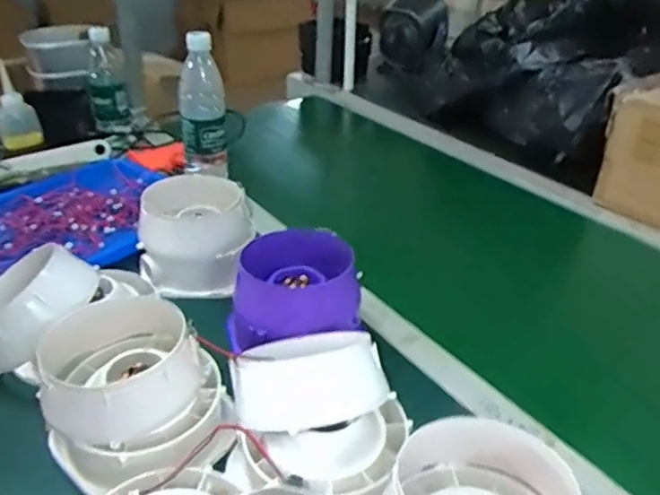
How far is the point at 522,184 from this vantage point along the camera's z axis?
3.100 ft

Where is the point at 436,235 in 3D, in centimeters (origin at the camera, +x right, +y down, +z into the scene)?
(17.9, -2.0, 101.9)

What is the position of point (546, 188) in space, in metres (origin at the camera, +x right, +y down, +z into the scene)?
(0.339, -0.092, 0.949)

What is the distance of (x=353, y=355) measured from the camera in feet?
1.61

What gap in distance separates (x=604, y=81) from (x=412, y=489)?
2.228ft

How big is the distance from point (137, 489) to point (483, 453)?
0.24 metres

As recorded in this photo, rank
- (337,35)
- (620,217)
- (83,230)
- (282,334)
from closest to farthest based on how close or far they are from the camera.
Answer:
(282,334)
(83,230)
(620,217)
(337,35)

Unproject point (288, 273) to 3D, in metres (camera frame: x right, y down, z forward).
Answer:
(-0.042, 0.026, 0.613)

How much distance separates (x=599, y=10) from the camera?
908 millimetres

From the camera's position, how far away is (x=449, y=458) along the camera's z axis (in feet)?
1.45

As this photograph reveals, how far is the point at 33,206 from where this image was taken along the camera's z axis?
84.7cm

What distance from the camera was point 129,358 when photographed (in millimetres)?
517

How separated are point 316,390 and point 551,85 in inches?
27.41

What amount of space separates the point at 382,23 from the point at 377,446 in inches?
46.25

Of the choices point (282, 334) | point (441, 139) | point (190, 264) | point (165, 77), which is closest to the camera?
point (282, 334)

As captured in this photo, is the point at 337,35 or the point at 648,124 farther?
the point at 337,35

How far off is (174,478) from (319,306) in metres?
0.20

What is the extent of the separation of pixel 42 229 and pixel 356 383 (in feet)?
1.68

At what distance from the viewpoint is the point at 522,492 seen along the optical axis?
0.43m

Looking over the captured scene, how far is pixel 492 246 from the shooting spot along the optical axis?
3.201 feet

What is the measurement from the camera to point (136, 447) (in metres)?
0.46

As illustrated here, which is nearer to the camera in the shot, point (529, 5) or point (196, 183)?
point (196, 183)
